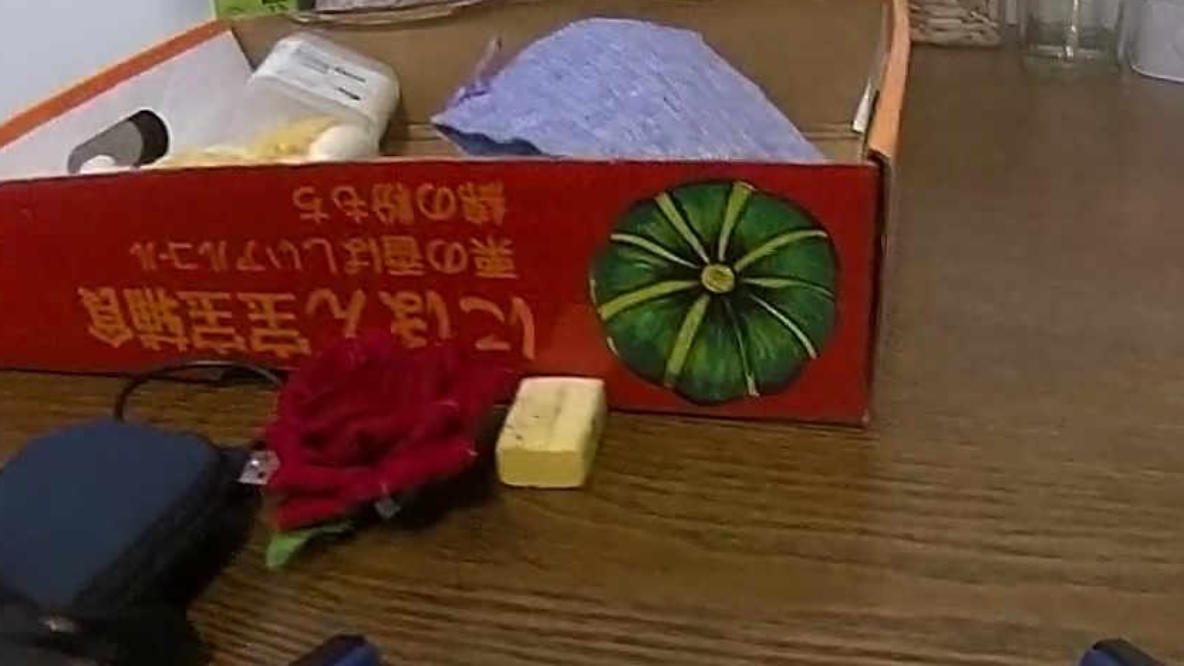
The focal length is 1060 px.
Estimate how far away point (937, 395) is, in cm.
28.9
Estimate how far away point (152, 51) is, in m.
0.421
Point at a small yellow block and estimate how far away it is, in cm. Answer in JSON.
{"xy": [555, 425], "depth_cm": 25.8}
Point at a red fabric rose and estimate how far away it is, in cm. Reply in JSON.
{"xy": [373, 419], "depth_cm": 23.3}
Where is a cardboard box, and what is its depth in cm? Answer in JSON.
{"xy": [712, 290], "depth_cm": 25.6}
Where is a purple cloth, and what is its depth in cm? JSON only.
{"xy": [601, 85], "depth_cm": 34.4}
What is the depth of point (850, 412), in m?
0.271
